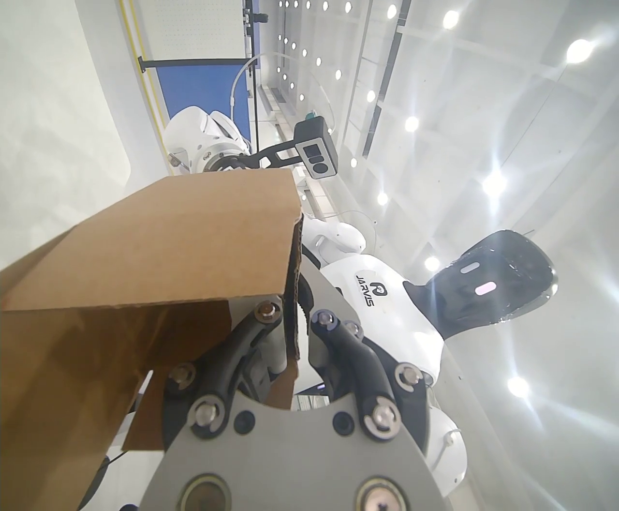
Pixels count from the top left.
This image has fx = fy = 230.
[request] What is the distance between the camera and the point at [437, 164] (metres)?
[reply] It's about 4.34 meters away.
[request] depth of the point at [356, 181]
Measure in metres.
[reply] 6.31 meters from the camera.
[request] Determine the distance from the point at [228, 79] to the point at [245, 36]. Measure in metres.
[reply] Best guess: 0.44 meters.
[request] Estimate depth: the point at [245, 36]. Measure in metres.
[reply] Somewhere near 2.22 meters.
